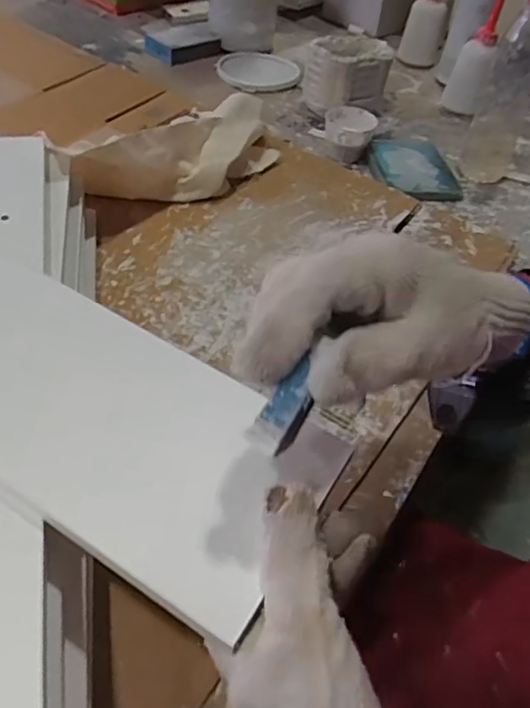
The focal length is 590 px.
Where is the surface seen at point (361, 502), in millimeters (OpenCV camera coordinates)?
(67, 103, 413)

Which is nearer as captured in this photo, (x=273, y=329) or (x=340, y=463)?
(x=273, y=329)

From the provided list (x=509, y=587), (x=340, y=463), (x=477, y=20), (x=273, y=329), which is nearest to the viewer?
(x=273, y=329)

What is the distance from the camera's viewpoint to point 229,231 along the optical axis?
1.981 feet

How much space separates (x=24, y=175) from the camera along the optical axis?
529mm

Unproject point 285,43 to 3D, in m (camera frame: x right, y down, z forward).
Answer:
(0.036, -0.536, 0.994)

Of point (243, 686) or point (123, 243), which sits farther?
point (123, 243)

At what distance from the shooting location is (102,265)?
0.55 meters

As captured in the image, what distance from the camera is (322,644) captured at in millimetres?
245

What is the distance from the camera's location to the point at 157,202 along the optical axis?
0.62m

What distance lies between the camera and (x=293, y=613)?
251mm

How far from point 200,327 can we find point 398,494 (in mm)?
211

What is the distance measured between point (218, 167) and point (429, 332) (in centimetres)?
43.9

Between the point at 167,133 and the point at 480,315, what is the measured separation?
41.5 centimetres

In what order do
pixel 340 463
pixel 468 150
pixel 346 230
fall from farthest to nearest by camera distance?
1. pixel 468 150
2. pixel 346 230
3. pixel 340 463

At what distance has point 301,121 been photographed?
80.6cm

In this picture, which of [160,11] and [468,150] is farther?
[160,11]

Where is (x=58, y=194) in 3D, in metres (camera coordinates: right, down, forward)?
(-0.179, -0.138, 0.501)

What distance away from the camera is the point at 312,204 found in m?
0.65

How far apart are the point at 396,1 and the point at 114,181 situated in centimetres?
73.8

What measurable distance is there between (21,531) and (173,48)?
813mm

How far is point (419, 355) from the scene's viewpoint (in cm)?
24.0

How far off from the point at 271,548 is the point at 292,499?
23mm
